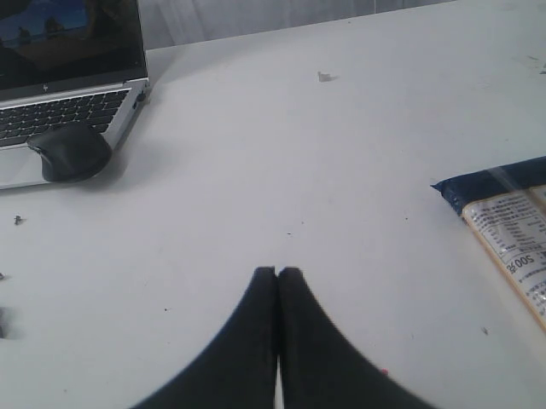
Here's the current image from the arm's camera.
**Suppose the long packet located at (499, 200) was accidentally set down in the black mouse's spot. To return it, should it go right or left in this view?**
Right

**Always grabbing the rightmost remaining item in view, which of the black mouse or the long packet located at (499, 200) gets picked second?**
The black mouse

